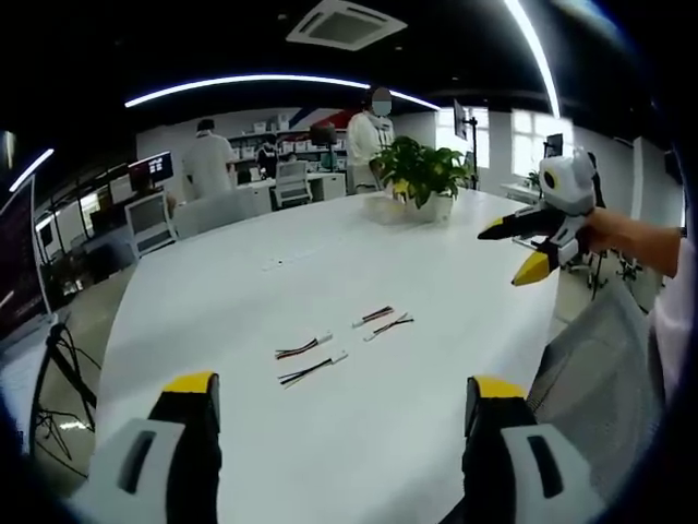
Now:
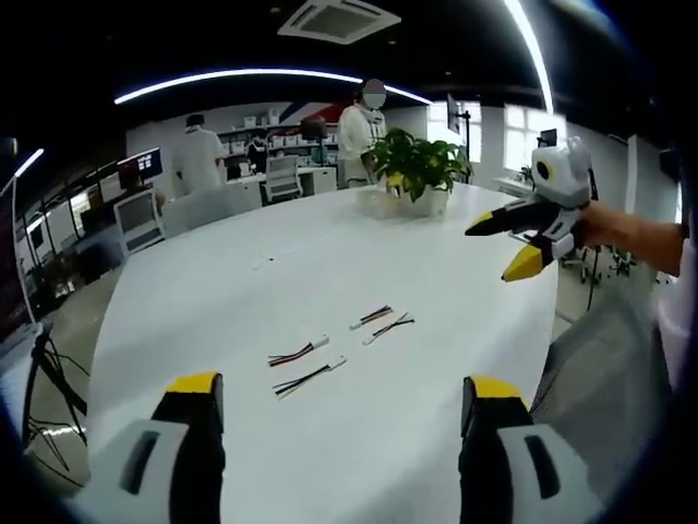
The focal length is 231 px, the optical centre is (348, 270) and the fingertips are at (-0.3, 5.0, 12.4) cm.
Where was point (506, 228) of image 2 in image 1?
[515, 234]
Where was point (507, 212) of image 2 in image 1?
[516, 218]
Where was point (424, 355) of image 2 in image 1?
[423, 352]
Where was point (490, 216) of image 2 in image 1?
[500, 222]
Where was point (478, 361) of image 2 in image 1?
[480, 362]
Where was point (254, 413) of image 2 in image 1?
[259, 401]
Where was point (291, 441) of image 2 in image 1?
[293, 427]
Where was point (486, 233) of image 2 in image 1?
[496, 238]
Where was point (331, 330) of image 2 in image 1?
[334, 327]
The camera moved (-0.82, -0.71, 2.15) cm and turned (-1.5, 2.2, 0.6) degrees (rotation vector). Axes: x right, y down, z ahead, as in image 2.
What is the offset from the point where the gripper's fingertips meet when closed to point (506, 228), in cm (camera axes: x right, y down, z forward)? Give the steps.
Match in image 1: (515, 234)
Lens distortion: too large to triangulate
Depth by eye: about 23.5 cm
Right of the camera: about 19.7 cm
Down from the camera: about -5.2 cm
From the fingertips = (right, down, depth) - fingertips = (19.7, -5.2, 23.5) - (-0.3, 5.0, 12.4) = (20.0, -10.2, 11.1) cm
Between the fingers? no
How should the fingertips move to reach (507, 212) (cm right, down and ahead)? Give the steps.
Match in image 1: (516, 218)
Lens distortion: too large to triangulate
Depth by eye: about 23.1 cm
Right of the camera: about 19.9 cm
Down from the camera: about -7.2 cm
From the fingertips = (right, down, depth) - fingertips = (19.9, -7.2, 23.1) - (-0.3, 5.0, 12.4) = (20.2, -12.2, 10.7) cm
Between the fingers? no
